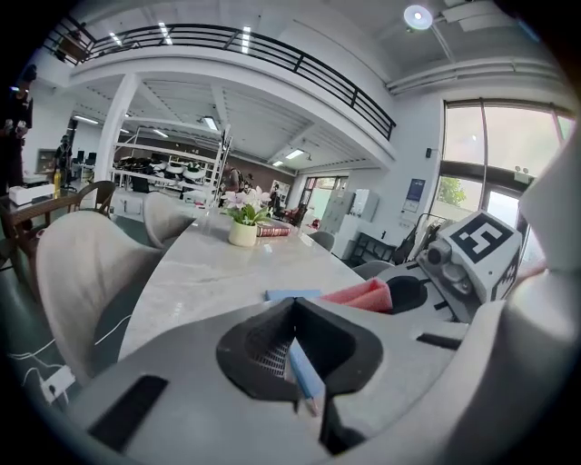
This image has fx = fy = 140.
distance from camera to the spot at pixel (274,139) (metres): 3.72
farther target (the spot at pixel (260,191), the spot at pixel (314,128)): spot at pixel (314,128)
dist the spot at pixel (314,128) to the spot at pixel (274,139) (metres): 1.79
